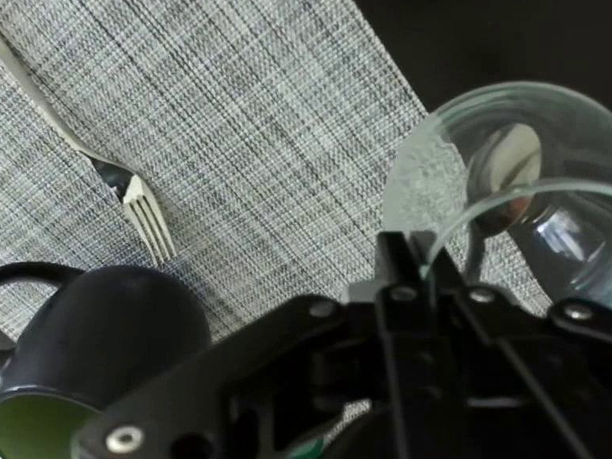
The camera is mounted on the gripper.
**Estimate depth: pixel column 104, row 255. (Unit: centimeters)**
Somewhere near 36.2cm.

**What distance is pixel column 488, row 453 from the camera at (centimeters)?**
8.7cm.

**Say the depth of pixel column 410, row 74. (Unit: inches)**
10.6in or so.

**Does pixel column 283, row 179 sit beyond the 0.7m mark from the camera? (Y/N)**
N

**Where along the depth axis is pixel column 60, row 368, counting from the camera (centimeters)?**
Depth: 27.6cm.

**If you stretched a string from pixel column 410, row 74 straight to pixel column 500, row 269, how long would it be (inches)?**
About 4.8in.

